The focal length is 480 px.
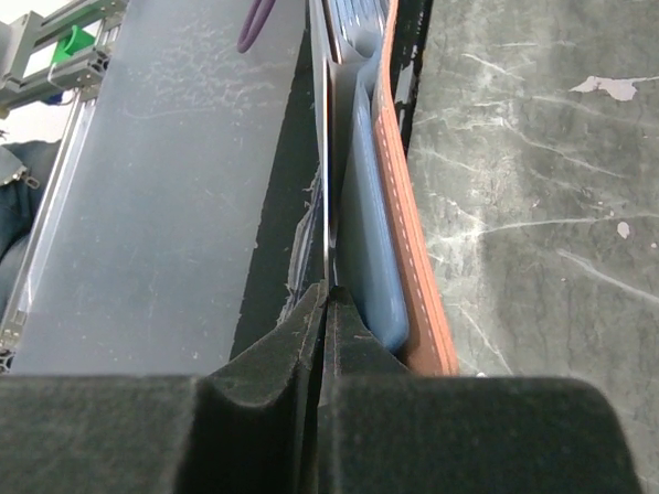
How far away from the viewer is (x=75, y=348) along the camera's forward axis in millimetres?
514

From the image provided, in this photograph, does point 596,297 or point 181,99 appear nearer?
point 596,297

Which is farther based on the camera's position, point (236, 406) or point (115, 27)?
point (115, 27)

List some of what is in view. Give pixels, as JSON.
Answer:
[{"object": "credit card", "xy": [323, 195]}, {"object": "card holder", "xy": [410, 251]}]

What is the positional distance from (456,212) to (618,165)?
9.1cm

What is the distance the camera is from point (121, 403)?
0.033 m

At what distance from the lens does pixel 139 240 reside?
1.629 ft

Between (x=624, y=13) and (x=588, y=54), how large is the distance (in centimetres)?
2.8

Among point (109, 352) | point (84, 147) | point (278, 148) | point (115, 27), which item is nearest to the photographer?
point (278, 148)

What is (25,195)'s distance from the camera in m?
0.937

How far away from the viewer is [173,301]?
1.421 feet

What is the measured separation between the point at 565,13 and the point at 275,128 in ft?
0.770

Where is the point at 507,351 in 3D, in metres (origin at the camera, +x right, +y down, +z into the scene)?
(0.095, 0.056, 0.253)

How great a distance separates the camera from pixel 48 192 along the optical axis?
683mm

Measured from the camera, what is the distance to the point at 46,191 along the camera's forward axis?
689mm

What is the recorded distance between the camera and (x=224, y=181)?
17.19 inches

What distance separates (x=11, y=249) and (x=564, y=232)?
0.962m

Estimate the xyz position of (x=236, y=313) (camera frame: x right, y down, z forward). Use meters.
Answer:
(-0.072, 0.052, 0.380)
